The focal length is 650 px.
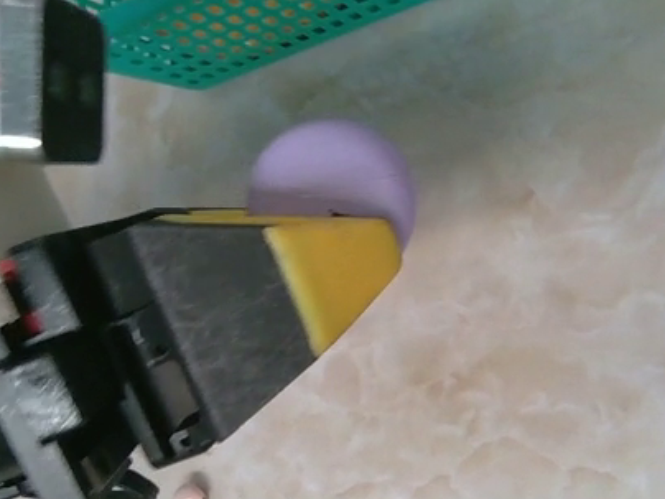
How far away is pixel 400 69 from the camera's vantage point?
331mm

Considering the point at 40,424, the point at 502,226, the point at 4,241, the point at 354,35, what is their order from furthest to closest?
1. the point at 354,35
2. the point at 502,226
3. the point at 4,241
4. the point at 40,424

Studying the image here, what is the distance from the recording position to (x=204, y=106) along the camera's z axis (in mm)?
402

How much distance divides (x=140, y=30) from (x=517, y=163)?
0.595 ft

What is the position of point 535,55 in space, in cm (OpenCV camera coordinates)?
(9.3, -8.8, 29.2)

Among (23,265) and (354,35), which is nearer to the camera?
(23,265)

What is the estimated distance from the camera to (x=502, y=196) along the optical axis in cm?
28.5

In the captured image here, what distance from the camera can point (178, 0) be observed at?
0.884 ft

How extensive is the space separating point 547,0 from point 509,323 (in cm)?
15.0

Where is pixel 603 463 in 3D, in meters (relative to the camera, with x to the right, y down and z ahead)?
(0.105, 0.083, 0.237)

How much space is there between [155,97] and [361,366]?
230 millimetres

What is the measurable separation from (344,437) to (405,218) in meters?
0.155

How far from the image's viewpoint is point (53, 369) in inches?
6.12

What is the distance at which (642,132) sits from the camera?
25.8 centimetres

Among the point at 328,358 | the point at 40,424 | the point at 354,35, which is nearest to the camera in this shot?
the point at 40,424

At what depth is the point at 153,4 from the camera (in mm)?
275

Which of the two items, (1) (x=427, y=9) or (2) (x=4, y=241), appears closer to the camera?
(2) (x=4, y=241)

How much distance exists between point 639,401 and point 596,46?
0.153 metres

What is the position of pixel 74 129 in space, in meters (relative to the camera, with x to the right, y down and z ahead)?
(-0.066, -0.031, 0.178)

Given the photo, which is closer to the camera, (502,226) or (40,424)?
(40,424)

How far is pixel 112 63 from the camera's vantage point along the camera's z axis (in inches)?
13.48

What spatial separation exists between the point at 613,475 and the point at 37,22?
0.236 m

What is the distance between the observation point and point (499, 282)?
277 millimetres
